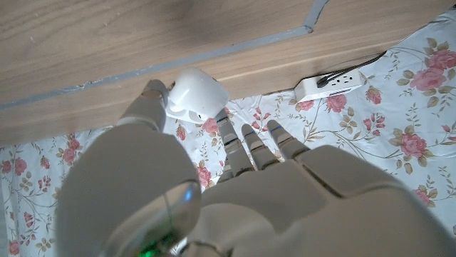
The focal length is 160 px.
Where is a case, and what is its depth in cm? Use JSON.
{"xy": [196, 96], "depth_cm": 12.3}
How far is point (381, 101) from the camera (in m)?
0.441
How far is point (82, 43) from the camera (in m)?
0.185
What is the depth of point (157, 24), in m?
0.176
